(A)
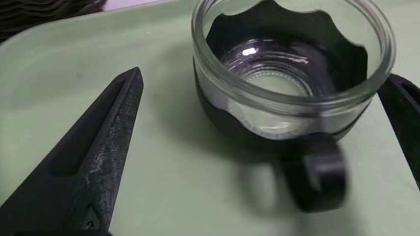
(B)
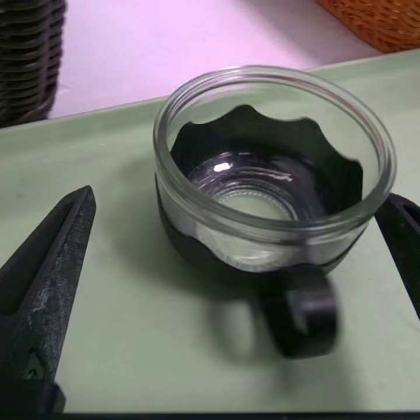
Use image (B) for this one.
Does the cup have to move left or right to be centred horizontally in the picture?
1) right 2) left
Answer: 2)
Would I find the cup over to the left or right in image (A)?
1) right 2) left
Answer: 1)
